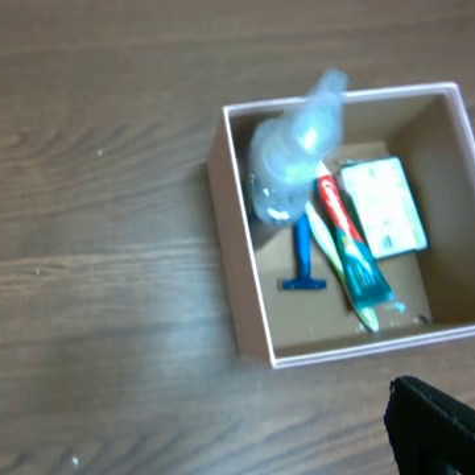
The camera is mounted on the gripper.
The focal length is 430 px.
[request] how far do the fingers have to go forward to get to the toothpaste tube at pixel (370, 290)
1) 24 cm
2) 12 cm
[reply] 1
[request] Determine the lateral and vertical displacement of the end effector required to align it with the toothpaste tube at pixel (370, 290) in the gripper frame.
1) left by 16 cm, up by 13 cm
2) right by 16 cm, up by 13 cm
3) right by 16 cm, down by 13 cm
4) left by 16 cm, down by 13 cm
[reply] 3
